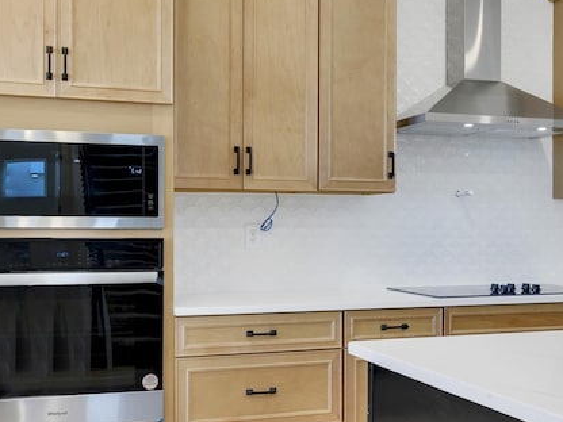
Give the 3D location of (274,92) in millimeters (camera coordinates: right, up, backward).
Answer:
(-32, 535, -3563)

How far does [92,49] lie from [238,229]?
117 centimetres

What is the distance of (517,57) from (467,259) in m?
1.17

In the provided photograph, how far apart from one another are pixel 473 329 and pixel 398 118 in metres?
1.11

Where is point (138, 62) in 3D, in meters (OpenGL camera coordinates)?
(-0.56, 0.58, -3.14)

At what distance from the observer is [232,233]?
152 inches

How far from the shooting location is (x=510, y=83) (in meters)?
4.28

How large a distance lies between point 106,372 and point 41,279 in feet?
1.43

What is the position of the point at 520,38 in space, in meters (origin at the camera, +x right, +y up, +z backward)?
(1.34, 0.97, -4.32)

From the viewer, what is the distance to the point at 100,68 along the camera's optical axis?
122 inches

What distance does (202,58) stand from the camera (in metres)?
3.46

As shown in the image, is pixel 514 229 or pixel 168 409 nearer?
pixel 168 409

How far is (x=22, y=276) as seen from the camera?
2986 millimetres

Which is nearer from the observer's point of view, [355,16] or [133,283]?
[133,283]

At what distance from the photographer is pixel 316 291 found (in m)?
3.89

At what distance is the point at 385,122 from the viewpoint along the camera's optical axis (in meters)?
3.70

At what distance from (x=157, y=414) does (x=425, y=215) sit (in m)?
1.81

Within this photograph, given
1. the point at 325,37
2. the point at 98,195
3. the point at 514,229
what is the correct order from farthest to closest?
the point at 514,229
the point at 325,37
the point at 98,195

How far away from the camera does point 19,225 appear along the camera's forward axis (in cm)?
299

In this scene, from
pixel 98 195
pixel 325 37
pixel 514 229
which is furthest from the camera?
pixel 514 229

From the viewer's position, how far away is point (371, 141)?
368cm

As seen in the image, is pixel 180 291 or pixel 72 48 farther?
pixel 180 291

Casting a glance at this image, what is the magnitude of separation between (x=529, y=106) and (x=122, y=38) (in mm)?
2015
